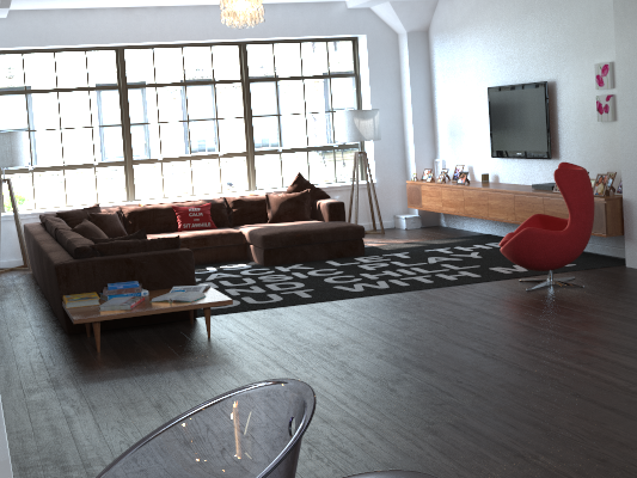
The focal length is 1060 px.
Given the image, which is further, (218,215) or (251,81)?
(251,81)

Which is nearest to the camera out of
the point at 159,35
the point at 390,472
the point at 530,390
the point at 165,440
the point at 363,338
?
the point at 390,472

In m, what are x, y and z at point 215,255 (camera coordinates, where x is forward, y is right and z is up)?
(11.58, -1.11, -0.17)

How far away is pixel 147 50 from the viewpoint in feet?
43.3

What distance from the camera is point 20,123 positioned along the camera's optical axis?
41.9 feet

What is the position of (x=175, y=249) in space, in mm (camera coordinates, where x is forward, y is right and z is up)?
(8447, -1134, -77)

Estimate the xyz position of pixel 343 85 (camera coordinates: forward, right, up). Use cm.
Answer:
(1401, 33, 204)

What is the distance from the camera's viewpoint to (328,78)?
13.9 m

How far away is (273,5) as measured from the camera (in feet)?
43.5

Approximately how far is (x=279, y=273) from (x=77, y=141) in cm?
385

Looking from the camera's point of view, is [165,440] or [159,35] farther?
[159,35]

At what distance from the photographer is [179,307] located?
7.44 meters

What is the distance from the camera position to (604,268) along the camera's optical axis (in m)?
9.48

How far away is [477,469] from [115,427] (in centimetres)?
200

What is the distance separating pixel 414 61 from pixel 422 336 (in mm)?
7103

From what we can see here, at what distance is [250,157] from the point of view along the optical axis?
13650mm

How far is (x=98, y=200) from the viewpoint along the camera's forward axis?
43.2ft

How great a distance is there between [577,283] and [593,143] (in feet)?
6.81

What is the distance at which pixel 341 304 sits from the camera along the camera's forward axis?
28.3 feet

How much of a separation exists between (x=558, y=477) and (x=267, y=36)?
32.0 feet

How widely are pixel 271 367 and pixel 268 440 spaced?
4528mm

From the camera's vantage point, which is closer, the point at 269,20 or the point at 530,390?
the point at 530,390

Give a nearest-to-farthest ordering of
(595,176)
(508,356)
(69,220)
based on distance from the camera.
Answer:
(508,356), (595,176), (69,220)
